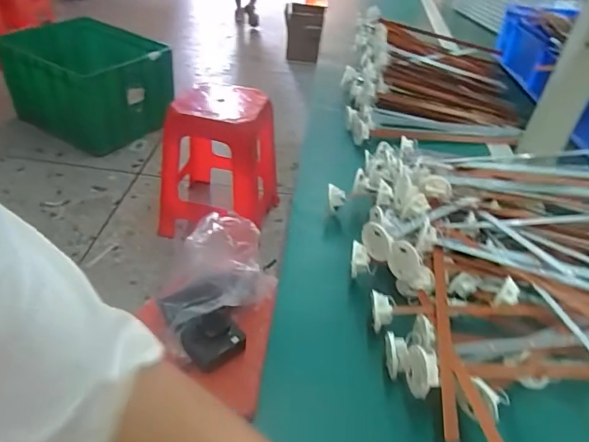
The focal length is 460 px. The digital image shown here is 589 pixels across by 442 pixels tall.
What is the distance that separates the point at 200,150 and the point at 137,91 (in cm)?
63.6

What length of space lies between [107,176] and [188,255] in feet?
4.496

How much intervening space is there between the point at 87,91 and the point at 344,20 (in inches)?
55.75

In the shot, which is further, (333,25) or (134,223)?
(134,223)

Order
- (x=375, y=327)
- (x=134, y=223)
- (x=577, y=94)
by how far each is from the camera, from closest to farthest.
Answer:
(x=375, y=327) < (x=577, y=94) < (x=134, y=223)

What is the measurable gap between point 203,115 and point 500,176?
1.056 m

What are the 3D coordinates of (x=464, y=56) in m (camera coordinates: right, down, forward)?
(0.357, -0.345, 0.970)

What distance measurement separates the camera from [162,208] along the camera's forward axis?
1.583 meters

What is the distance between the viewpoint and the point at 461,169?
2.015 ft

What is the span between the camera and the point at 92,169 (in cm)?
202.6

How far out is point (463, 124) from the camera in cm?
78.1

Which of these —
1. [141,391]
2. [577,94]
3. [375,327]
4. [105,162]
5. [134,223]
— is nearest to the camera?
[141,391]

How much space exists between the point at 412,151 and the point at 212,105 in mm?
1015

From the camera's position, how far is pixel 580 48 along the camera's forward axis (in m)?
0.541

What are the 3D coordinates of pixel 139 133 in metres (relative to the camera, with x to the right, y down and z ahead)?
(-0.780, -0.441, 2.322)

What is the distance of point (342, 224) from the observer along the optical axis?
59.7 centimetres

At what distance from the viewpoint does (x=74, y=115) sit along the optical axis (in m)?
2.214

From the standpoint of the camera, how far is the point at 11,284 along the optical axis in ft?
0.756

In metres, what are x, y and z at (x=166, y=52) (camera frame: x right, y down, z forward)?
(-0.608, -0.800, 2.195)

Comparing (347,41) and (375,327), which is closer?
(375,327)

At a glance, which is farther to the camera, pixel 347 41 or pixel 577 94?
pixel 347 41

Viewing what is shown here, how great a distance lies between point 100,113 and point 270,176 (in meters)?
0.989

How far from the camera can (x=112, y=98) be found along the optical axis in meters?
2.174
